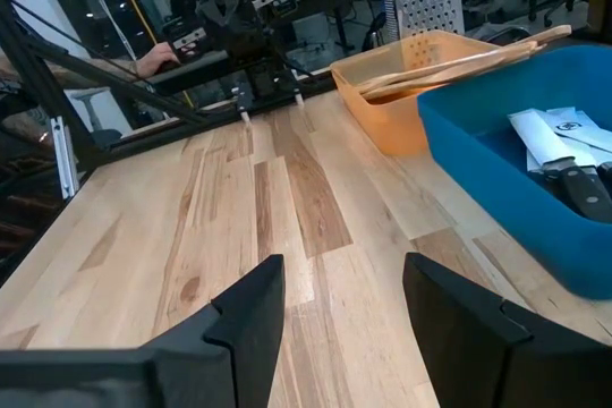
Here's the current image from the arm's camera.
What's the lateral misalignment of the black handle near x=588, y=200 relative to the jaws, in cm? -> right 18
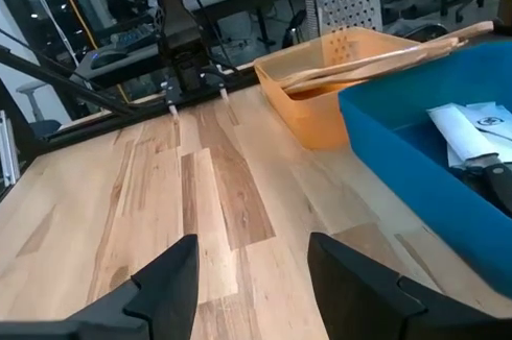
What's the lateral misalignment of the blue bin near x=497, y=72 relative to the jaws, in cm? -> right 28
